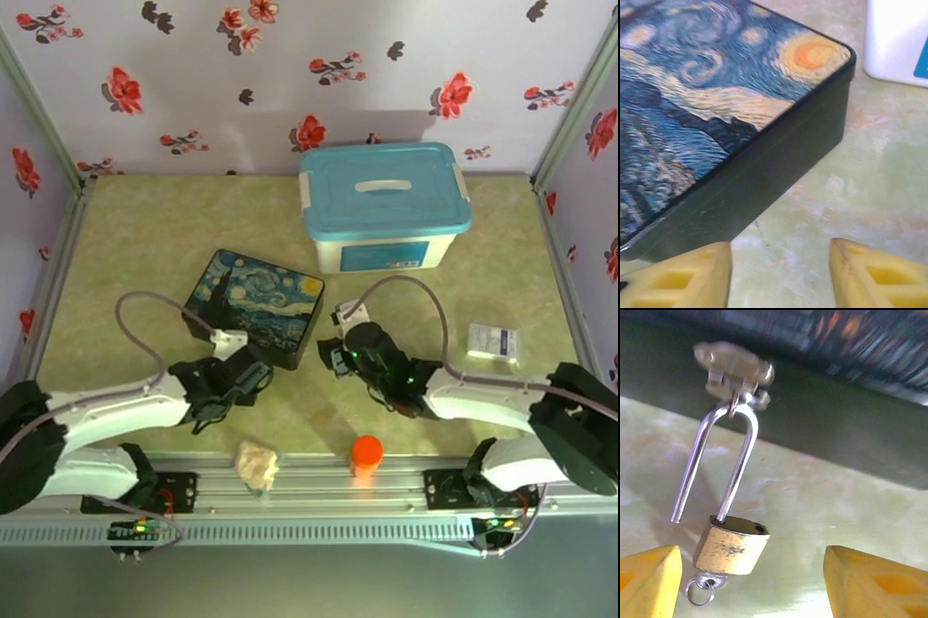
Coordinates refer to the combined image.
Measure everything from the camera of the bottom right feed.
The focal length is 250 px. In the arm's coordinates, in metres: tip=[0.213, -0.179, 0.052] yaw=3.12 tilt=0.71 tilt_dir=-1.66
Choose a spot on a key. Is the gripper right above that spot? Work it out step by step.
Key: pixel (707, 579)
Where the gripper would land: (749, 537)
Gap right in the picture ≈ -0.021 m
Gap up in the picture ≈ -0.022 m
Picture right, in the arm's axes = (cos(yaw), sin(yaw)) = (cos(3.12), sin(3.12)) = (-1.000, 0.022)
Picture up, in the arm's axes = (-sin(yaw), cos(yaw)) = (-0.022, -1.000)
Move = gap right × picture right + gap up × picture up = -0.021 × (-1.000, 0.022) + (-0.022) × (-0.022, -1.000) = (0.021, 0.022) m
Goal = tip + move = (0.213, -0.179) + (0.021, 0.022) = (0.234, -0.157) m
Distance to move = √(0.021² + 0.022²) = 0.030 m
Lined up (within 0.02 m)? 0.030 ≥ 0.02, so no
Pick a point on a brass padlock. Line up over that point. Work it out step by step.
Brass padlock: pixel (731, 548)
Where the gripper would land: (749, 537)
Gap right in the picture ≈ -0.008 m
Gap up in the picture ≈ -0.005 m
Picture right, in the arm's axes = (cos(yaw), sin(yaw)) = (cos(3.12), sin(3.12)) = (-1.000, 0.022)
Picture up, in the arm's axes = (-sin(yaw), cos(yaw)) = (-0.022, -1.000)
Move = gap right × picture right + gap up × picture up = -0.008 × (-1.000, 0.022) + (-0.005) × (-0.022, -1.000) = (0.008, 0.005) m
Goal = tip + move = (0.213, -0.179) + (0.008, 0.005) = (0.221, -0.174) m
Distance to move = √(0.008² + 0.005²) = 0.009 m
Lined up already (within 0.02 m)? 0.009 < 0.02, so yes
